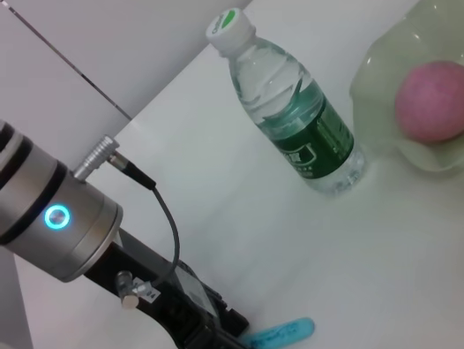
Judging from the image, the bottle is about 17.8cm long.
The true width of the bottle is 5.5cm.
